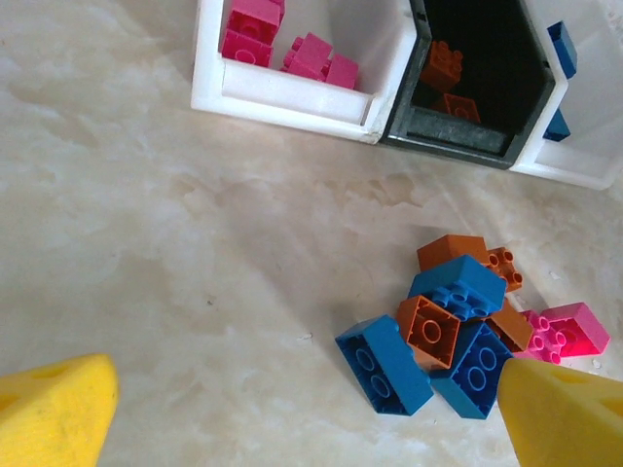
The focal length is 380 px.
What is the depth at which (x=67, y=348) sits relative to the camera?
170 mm

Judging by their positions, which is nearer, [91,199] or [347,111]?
[91,199]

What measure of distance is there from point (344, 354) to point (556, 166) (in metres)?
0.24

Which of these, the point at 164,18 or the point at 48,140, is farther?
the point at 164,18

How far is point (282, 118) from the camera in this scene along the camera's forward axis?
0.23 metres

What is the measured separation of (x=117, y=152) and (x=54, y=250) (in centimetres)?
6.3

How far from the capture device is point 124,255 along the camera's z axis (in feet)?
0.63

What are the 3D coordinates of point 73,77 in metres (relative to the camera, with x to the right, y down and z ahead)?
(-0.132, -0.091, 0.217)

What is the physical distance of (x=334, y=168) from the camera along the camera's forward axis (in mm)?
266

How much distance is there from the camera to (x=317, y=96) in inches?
8.97

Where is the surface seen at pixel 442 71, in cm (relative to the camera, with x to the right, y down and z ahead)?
(11.6, -13.9, 32.0)

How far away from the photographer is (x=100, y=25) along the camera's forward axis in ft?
0.77

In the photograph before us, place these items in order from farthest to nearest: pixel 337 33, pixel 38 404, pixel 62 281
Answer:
pixel 337 33 → pixel 62 281 → pixel 38 404

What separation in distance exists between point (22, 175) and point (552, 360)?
12.87 inches

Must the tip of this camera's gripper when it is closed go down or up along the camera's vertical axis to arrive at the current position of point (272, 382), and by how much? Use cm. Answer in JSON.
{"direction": "down", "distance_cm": 4.2}

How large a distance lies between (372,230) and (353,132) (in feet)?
0.21

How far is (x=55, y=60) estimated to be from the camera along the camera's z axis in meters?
0.22

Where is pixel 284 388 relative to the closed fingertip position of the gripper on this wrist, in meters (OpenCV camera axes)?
(-0.011, 0.045, 0.106)

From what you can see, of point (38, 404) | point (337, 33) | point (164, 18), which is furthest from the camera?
point (337, 33)

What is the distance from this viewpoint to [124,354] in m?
0.18

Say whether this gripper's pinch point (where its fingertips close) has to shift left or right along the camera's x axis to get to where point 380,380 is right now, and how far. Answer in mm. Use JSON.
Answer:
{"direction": "right", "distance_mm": 40}

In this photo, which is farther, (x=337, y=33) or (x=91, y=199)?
(x=337, y=33)

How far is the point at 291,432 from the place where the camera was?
0.635 feet

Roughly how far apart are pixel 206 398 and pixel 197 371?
14 millimetres

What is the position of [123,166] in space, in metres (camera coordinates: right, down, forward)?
(-0.100, -0.038, 0.209)

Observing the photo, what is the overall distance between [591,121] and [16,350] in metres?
0.46

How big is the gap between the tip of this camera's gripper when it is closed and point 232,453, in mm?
116
